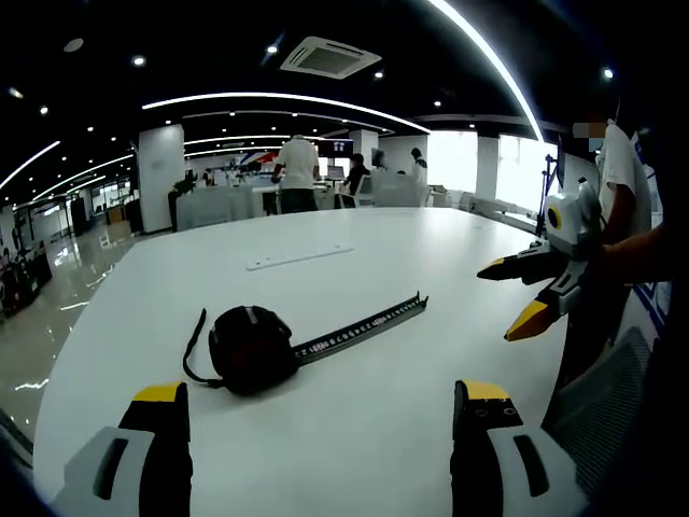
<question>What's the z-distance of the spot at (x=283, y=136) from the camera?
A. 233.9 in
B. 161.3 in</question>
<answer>A. 233.9 in</answer>
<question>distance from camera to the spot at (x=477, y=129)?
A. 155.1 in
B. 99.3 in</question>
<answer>A. 155.1 in</answer>
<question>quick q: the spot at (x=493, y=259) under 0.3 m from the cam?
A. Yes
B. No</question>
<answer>B. No</answer>
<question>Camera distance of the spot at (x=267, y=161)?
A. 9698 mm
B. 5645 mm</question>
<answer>B. 5645 mm</answer>
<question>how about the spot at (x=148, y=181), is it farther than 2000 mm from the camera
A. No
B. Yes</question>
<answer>B. Yes</answer>
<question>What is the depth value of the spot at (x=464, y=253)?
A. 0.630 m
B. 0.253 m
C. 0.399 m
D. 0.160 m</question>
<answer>A. 0.630 m</answer>
